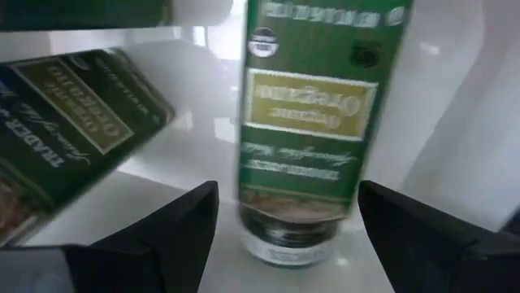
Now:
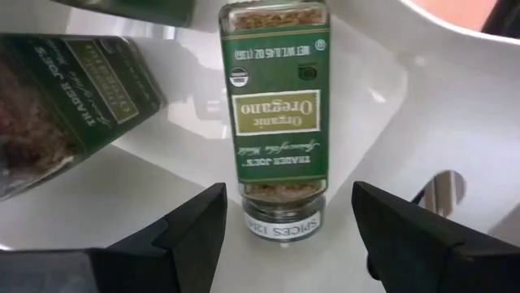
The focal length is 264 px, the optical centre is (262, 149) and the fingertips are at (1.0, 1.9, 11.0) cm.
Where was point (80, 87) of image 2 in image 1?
[37, 120]
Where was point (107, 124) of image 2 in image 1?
[84, 159]
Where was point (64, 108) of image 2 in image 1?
[10, 155]
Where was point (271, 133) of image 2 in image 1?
[293, 132]
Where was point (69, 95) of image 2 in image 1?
[19, 135]
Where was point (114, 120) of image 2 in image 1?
[97, 150]
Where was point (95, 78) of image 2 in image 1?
[63, 104]
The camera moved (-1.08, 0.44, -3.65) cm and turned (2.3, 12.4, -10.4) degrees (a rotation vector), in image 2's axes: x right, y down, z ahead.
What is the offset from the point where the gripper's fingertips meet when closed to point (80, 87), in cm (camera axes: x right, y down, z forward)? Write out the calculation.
In image 1: (37, 120)
Lens distortion: small
With the camera's turn undone = (37, 120) rotated by (-2.3, -12.4, 10.4) degrees = (-72, 69)
Parallax in x = -72 − 80 = -152 px
Pixels from centre = -72 − 262 = -334 px
Depth = (focal length × move right − pixels from centre × move ahead) ÷ parallax = (264 × (-1.08) − (-334) × (-3.65)) ÷ (-152) = (-285.12 − 1219.1) ÷ (-152) = -1504.22 ÷ (-152) = 9.9 cm
Right of the camera = (x − centre x) × depth ÷ focal length = (80 − 262) × 9.9 ÷ 264 = -6.8 cm
Down from the camera = (y − centre y) × depth ÷ focal length = (87 − 149) × 9.9 ÷ 264 = -2.3 cm
From the fingertips = (right, down, depth) − fingertips = (-6.8, -2.3, 9.9) − (1.0, 1.9, 11.0) = (-7.8, -4.2, -1.1) cm
Between the fingers? no
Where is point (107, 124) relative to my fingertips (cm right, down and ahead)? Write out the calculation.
In image 1: (84, 159)
Lens distortion: small
With the camera's turn undone = (84, 159) rotated by (-2.3, -12.4, 10.4) degrees = (-14, 128)
Parallax in x = -14 − 107 = -121 px
Pixels from centre = -14 − 262 = -276 px
Depth = (focal length × move right − pixels from centre × move ahead) ÷ parallax = (264 × (-1.08) − (-276) × (-3.65)) ÷ (-121) = (-285.12 − 1007.4) ÷ (-121) = -1292.52 ÷ (-121) = 10.7 cm
Right of the camera = (x − centre x) × depth ÷ focal length = (107 − 262) × 10.7 ÷ 264 = -6.3 cm
Down from the camera = (y − centre y) × depth ÷ focal length = (124 − 149) × 10.7 ÷ 264 = -1.0 cm
From the fingertips = (right, down, depth) − fingertips = (-6.3, -1.0, 10.7) − (1.0, 1.9, 11.0) = (-7.3, -2.9, -0.3) cm
Between the fingers? no
